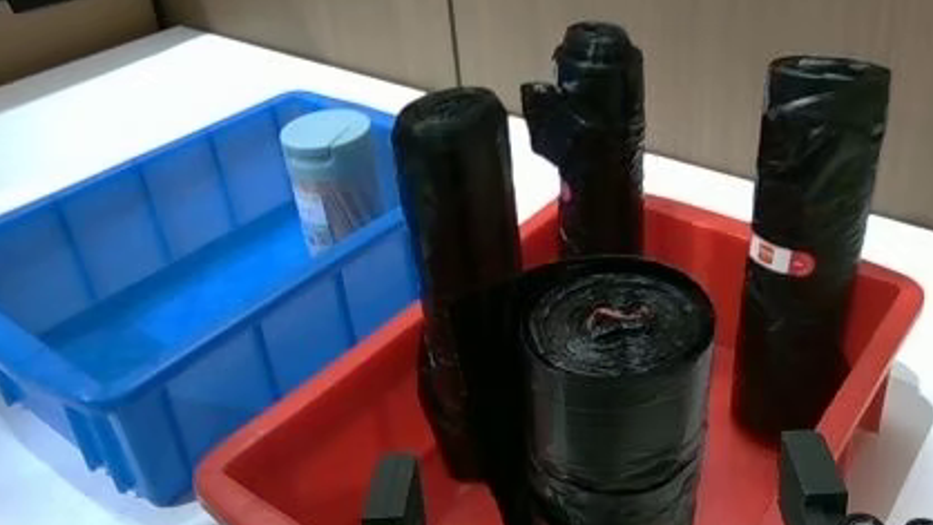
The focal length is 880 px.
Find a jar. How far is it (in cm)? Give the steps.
Position in the image: (331, 175)
Endpoints: (293, 188), (375, 166)
Size in pixels = √((375 − 293)² + (188 − 166)²) = 85 px
Physical size ≈ 4.5 cm
Distance = focal length × physical size / size in pixels = 880 × 4.5 / 85 = 46.6 cm
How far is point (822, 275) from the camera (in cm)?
34.3
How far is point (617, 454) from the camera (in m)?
0.197
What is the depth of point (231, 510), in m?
0.275
